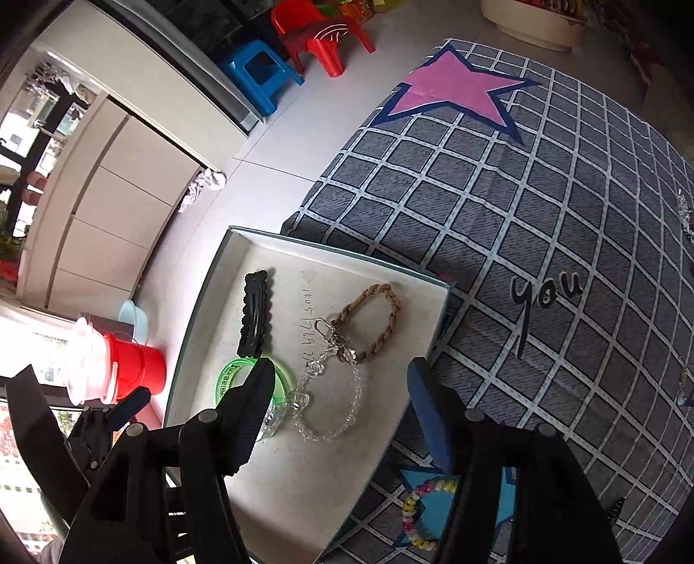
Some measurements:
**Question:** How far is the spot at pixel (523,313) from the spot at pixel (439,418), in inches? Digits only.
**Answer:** 5.3

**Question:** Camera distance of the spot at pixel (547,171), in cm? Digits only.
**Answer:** 16.8

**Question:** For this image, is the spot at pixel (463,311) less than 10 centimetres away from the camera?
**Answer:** no

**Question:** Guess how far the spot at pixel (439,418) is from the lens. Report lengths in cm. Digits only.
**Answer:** 7.4

